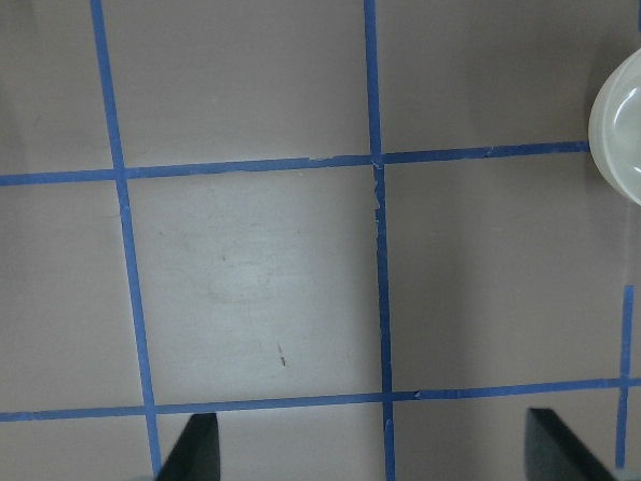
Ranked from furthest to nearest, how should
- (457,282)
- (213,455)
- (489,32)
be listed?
(457,282) → (489,32) → (213,455)

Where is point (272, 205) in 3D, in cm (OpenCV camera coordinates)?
(-4.5, -3.3, 47.3)

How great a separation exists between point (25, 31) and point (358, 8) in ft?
0.972

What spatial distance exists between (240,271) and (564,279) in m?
0.316

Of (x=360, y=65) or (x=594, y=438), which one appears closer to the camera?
(x=360, y=65)

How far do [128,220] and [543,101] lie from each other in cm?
40.0

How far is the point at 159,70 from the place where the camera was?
0.452 m

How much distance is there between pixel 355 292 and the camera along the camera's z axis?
488 mm

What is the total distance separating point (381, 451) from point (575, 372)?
0.213 metres

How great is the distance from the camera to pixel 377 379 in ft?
1.653

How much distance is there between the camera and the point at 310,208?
1.553 feet

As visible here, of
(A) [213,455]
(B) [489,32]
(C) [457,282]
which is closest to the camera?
(A) [213,455]

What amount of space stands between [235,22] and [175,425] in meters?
0.397

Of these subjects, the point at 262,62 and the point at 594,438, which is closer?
the point at 262,62

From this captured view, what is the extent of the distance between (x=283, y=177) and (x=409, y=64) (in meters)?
0.153

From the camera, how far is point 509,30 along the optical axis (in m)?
0.443

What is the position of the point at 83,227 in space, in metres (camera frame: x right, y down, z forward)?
(-0.225, -0.013, 0.479)

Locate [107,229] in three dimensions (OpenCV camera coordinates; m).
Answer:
(-0.202, -0.011, 0.479)

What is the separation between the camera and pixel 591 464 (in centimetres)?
11.2

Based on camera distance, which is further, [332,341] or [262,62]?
[332,341]

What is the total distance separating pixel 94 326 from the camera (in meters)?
0.497

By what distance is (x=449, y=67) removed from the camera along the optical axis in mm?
449

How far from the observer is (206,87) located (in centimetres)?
45.4
